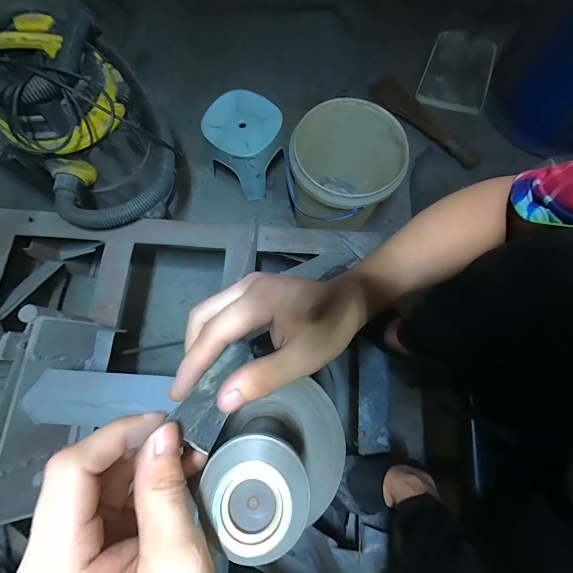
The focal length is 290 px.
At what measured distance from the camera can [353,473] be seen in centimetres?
48.6

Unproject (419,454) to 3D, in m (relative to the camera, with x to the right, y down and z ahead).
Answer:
(0.344, 0.435, 0.747)

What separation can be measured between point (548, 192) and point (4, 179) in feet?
3.154

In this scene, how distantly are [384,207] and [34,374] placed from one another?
92.9 cm

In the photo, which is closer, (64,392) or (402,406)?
(64,392)

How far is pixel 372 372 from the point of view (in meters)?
0.568

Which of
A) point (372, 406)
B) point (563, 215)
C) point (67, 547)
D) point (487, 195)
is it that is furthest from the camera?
point (372, 406)

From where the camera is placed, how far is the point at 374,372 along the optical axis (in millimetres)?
568

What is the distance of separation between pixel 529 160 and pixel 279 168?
0.832 meters

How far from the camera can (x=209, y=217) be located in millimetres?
956

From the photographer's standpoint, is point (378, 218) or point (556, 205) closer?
point (556, 205)

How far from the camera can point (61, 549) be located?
0.342 ft

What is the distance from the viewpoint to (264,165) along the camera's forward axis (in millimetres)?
852

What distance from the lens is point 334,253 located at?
63.1 cm

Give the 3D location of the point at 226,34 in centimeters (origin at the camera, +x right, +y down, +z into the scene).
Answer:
(-21.1, -88.0, 100.9)

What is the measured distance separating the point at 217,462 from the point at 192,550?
0.149 ft

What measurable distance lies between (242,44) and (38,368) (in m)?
1.138

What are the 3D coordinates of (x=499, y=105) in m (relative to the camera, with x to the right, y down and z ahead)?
(0.637, -0.540, 0.864)

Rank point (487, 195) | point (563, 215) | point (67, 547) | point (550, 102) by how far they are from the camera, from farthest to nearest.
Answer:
1. point (550, 102)
2. point (487, 195)
3. point (563, 215)
4. point (67, 547)

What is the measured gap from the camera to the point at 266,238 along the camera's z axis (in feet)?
2.112

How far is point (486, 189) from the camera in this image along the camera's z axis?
0.282 m

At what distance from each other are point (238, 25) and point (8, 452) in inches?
48.98

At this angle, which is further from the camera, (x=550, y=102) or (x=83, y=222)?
(x=550, y=102)
